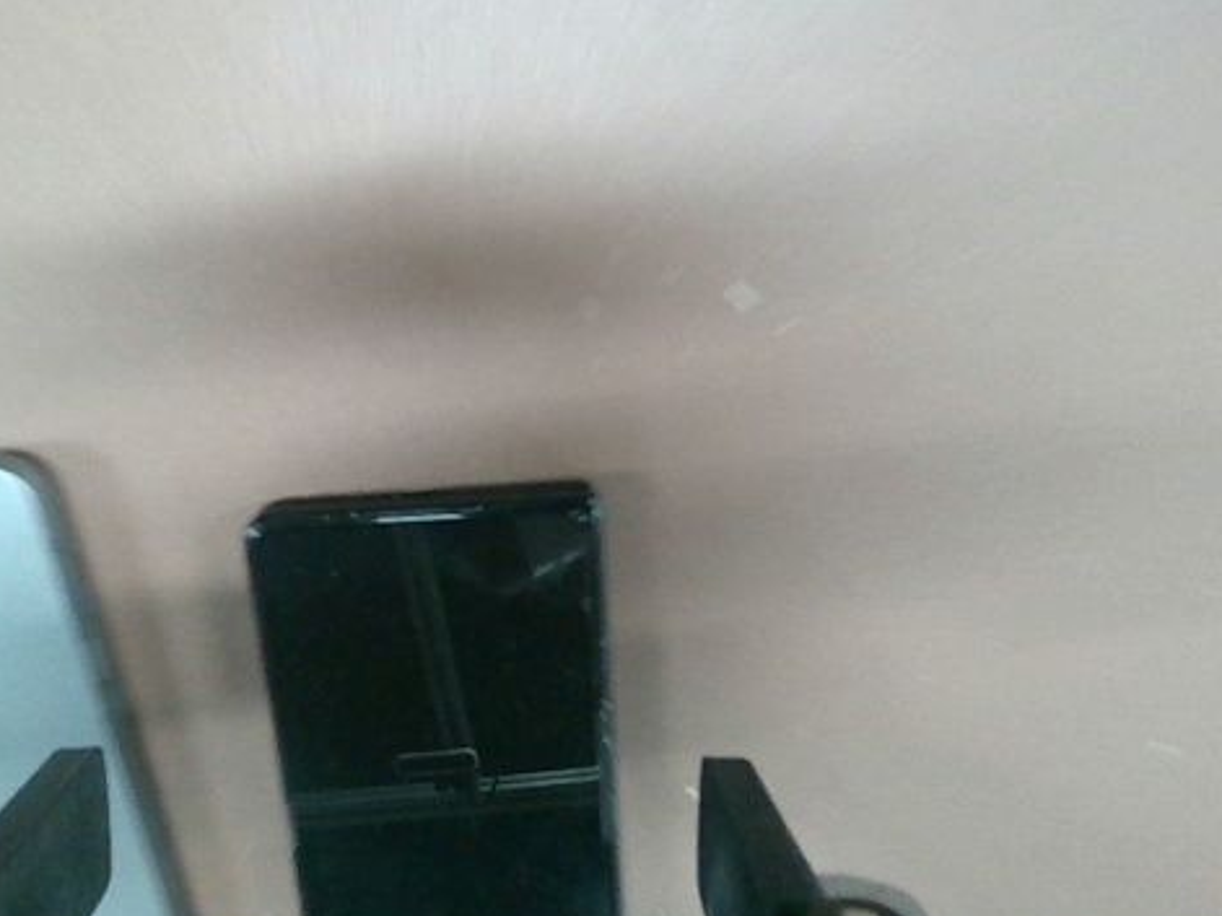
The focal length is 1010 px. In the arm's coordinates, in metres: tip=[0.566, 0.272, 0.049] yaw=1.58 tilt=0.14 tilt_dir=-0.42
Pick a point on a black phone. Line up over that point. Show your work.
Black phone: pixel (431, 629)
Spot straight below the gripper: (434, 677)
Gap right in the image ≈ 0.000 m
Gap up in the image ≈ 0.010 m
Image right, in the arm's axes = (cos(yaw), sin(yaw)) = (cos(1.58), sin(1.58)) = (-0.009, 1.000)
Image up, in the arm's axes = (-sin(yaw), cos(yaw)) = (-1.000, -0.009)
Move = gap right × image right + gap up × image up = 0.000 × (-0.009, 1.000) + 0.010 × (-1.000, -0.009) = (-0.010, 0.000) m
New position = tip + move = (0.566, 0.272) + (-0.010, 0.000) = (0.556, 0.272) m
Length of the move = √((-0.010)² + 0.000²) = 0.010 m
Lined up before the move (within 0.02 m)? 0.010 < 0.02, so yes
